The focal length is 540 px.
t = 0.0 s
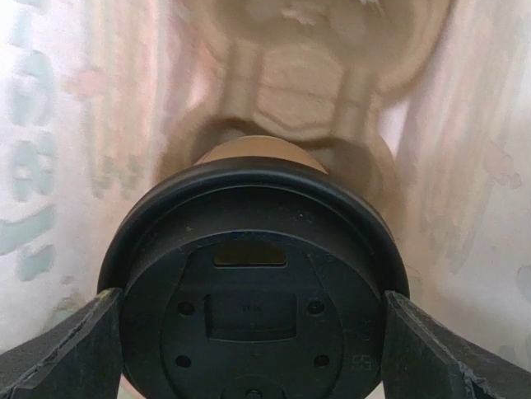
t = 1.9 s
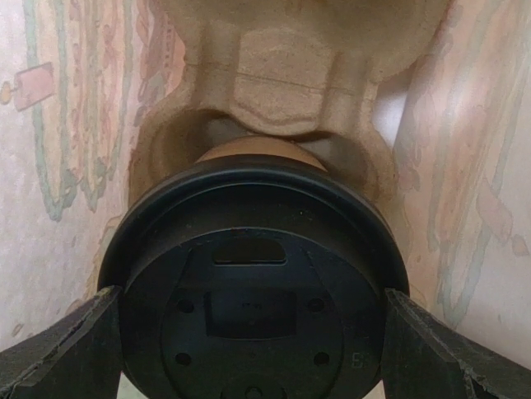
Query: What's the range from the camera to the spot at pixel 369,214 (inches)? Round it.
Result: ~6 in
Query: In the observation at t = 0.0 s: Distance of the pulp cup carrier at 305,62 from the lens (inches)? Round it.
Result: ~8 in
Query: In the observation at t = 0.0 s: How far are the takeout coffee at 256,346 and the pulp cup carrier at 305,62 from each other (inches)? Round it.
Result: ~4 in
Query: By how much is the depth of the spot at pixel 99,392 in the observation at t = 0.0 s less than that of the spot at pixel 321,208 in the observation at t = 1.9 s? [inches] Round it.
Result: 1 in
